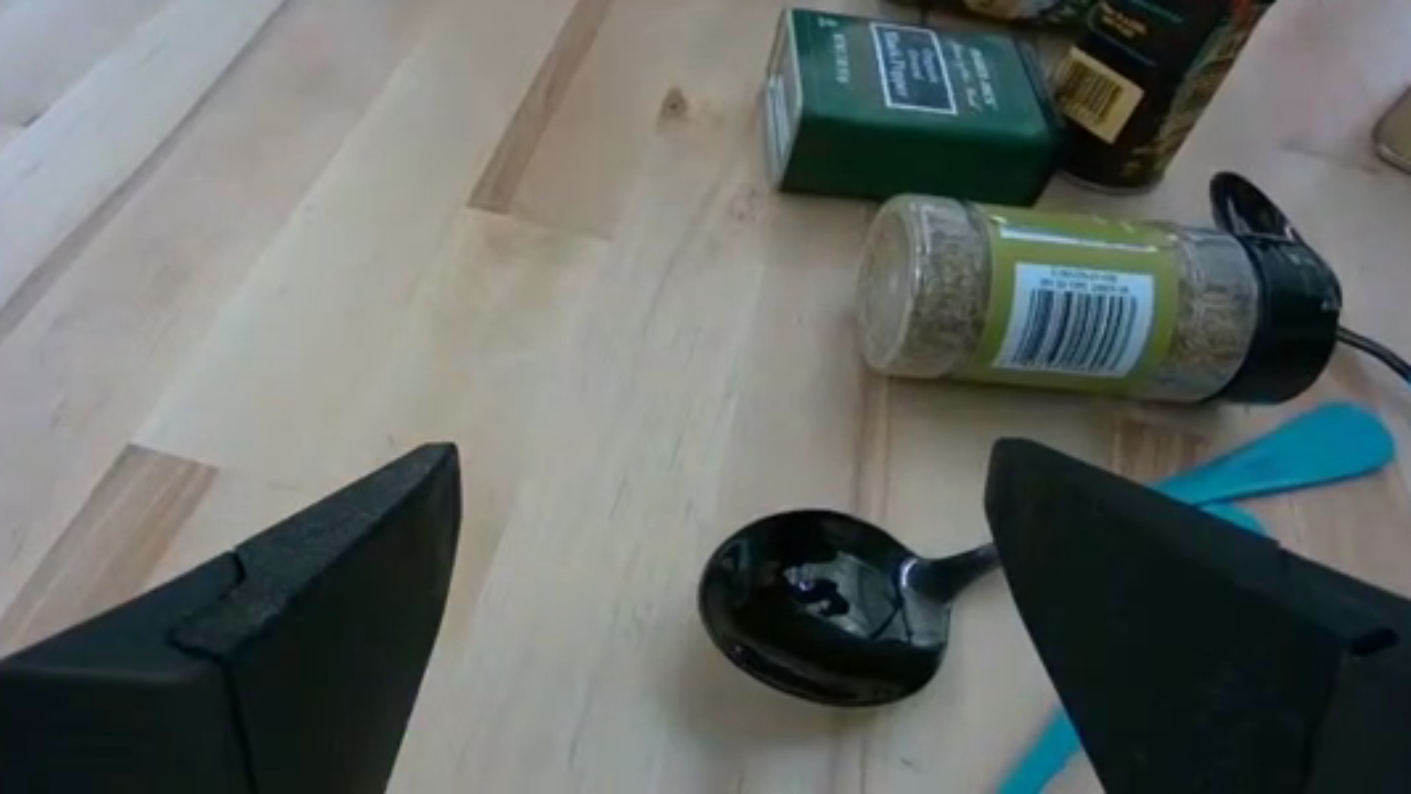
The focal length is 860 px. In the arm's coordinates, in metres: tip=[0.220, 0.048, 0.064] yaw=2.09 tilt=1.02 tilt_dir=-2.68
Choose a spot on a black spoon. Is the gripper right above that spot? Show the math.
Black spoon: at (814, 610)
Spot straight below the gripper: (663, 669)
Offset right in the picture: about 0.025 m
Offset up in the picture: about 0.003 m
Picture right, in the arm's axes = (cos(yaw), sin(yaw)) = (cos(2.09), sin(2.09)) = (-0.496, 0.868)
Picture up, in the arm's axes = (-sin(yaw), cos(yaw)) = (-0.868, -0.496)
Move = offset right * picture right + offset up * picture up = 0.025 * (-0.496, 0.868) + 0.003 * (-0.868, -0.496) = (-0.015, 0.020) m
Goal = tip + move = (0.220, 0.048) + (-0.015, 0.020) = (0.205, 0.068) m
Length of the move = sqrt((-0.015)^2 + 0.020^2) = 0.025 m
Lined up (within 0.02 m)? 0.025 >= 0.02, so no
